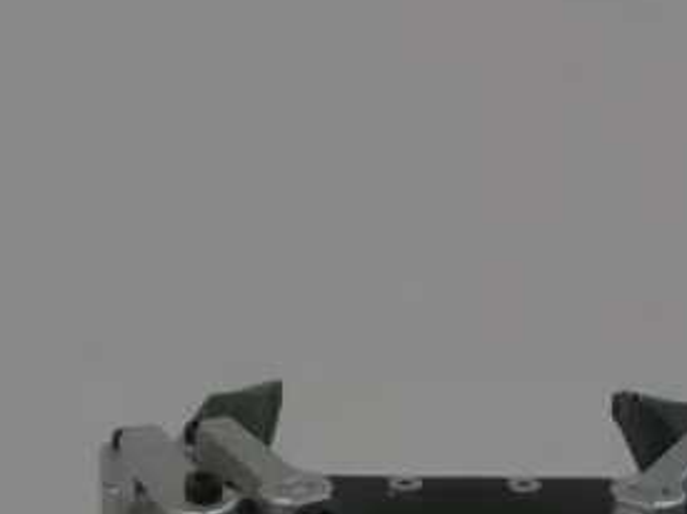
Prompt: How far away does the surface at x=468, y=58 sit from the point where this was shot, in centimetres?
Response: 39 centimetres

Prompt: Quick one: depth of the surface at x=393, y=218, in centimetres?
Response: 41 centimetres

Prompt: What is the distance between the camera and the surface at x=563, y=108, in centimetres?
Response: 40 centimetres

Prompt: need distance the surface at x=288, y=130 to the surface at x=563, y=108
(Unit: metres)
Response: 0.14 metres

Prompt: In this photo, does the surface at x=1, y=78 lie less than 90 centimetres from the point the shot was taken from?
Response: yes

